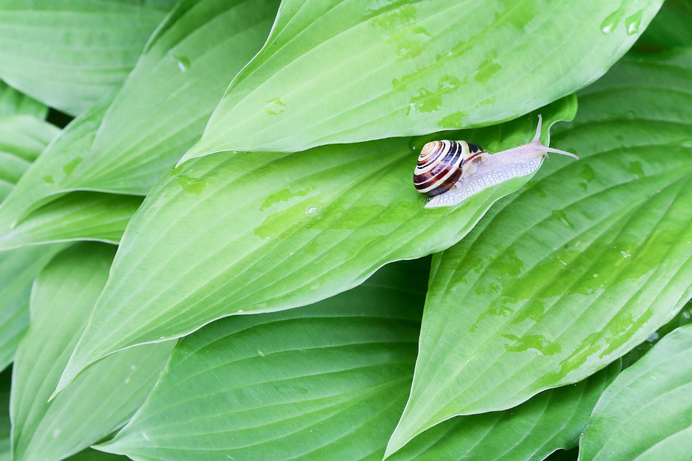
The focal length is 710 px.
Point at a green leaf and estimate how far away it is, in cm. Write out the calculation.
Position in the image: (275, 236)
Edge pixels: (96, 309), (573, 108)
Span in pixels = √((573 − 96)² + (309 − 108)²) = 518 px
Actual span ≈ 16.0 cm
Depth = focal length × actual span ÷ span in pixels = 710 × 16.0 ÷ 518 = 21.9 cm
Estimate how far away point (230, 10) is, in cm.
28.8
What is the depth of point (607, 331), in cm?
21.1
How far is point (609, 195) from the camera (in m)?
0.239
